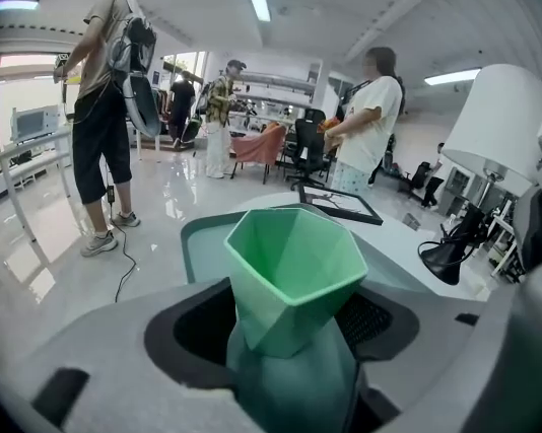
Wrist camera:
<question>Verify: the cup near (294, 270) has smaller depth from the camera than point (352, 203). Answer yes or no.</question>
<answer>yes</answer>
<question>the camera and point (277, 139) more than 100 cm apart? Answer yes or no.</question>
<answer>yes</answer>
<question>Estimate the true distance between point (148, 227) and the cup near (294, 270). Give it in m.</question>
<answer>1.414 m</answer>
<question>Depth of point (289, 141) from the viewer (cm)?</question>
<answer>271.6 cm</answer>
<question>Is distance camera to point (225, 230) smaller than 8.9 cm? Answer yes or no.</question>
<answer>no</answer>
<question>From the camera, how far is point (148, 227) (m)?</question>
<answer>1.089 m</answer>
